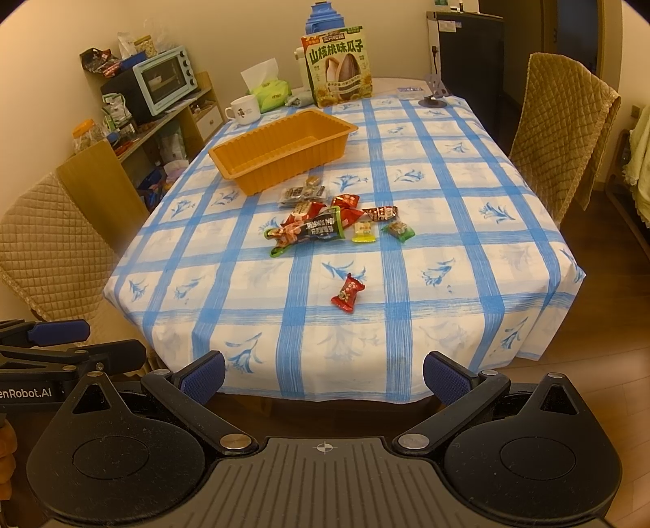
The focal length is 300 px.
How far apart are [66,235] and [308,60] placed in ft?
3.366

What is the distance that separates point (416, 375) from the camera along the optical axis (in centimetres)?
30.1

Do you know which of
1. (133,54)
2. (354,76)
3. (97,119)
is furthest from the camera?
(97,119)

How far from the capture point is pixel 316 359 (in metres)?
0.320

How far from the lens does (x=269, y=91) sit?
2.876 ft

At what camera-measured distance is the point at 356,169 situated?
547 millimetres

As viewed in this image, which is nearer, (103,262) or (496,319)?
(496,319)

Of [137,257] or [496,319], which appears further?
[137,257]

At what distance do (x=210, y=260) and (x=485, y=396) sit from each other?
44.8cm

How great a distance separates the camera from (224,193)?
585 millimetres

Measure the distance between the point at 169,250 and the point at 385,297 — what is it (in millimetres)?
386

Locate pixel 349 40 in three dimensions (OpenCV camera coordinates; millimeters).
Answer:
(73, -700, 676)

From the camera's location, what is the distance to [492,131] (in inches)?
43.85

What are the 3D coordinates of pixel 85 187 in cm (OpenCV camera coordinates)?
(-99.7, -38.9, 93.5)

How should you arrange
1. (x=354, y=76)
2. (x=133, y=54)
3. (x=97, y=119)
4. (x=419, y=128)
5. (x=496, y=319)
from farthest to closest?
(x=97, y=119) → (x=133, y=54) → (x=354, y=76) → (x=419, y=128) → (x=496, y=319)

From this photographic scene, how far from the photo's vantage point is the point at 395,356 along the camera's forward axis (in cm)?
30.8

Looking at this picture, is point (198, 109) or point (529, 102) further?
point (198, 109)

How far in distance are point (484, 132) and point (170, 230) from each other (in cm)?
73.7

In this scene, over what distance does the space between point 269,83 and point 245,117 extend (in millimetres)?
188

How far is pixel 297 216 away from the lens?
0.439 metres

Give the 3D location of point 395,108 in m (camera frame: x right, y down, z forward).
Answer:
(0.199, -0.486, 0.742)

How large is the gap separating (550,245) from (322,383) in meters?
0.373

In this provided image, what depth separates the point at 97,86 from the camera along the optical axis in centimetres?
94.9
